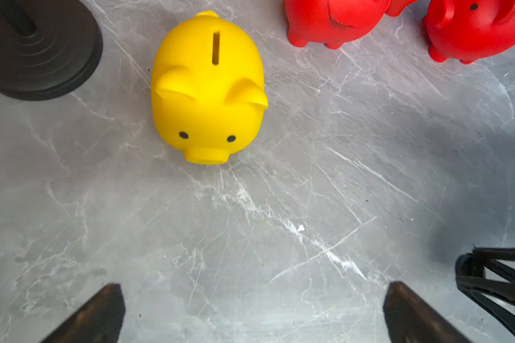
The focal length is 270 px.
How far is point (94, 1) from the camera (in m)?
0.300
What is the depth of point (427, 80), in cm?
37.2
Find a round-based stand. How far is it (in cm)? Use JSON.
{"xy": [34, 42], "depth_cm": 25.5}
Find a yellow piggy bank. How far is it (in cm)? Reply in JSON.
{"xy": [209, 89], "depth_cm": 19.5}
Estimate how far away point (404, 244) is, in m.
0.306
